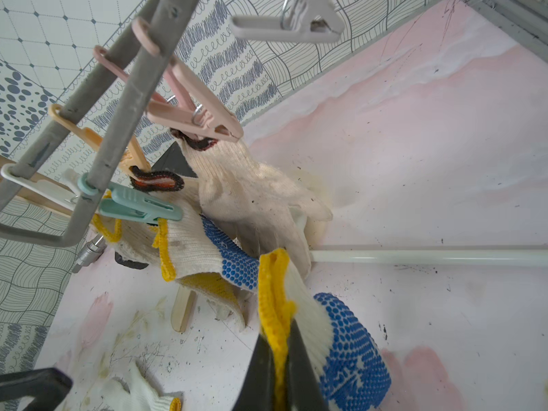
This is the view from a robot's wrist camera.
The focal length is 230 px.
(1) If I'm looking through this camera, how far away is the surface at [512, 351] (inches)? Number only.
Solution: 7
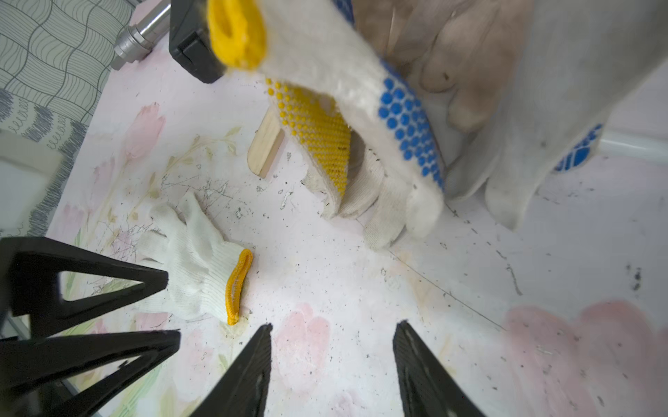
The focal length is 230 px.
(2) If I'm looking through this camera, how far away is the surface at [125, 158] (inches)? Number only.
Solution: 17
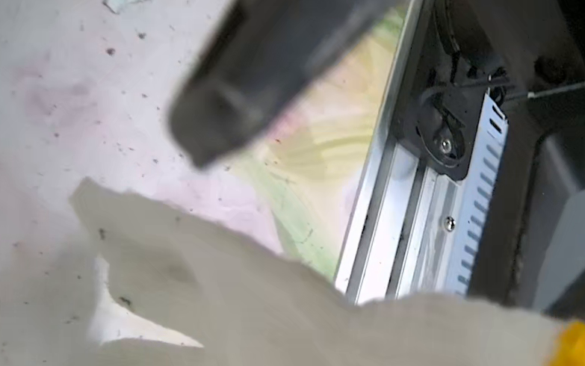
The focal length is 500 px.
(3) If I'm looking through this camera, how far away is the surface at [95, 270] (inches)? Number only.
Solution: 9
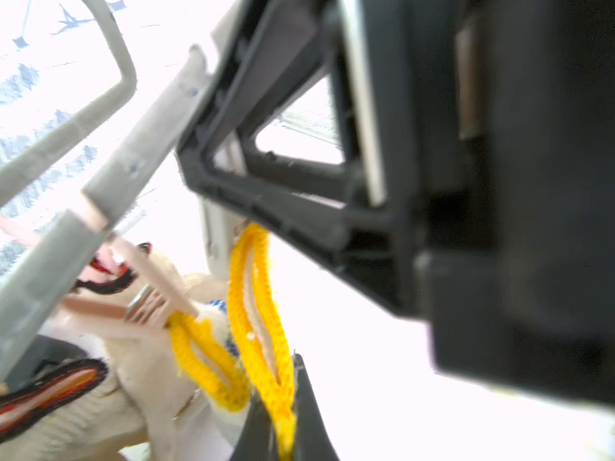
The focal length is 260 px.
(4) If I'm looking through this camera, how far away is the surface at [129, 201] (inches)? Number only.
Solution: 3
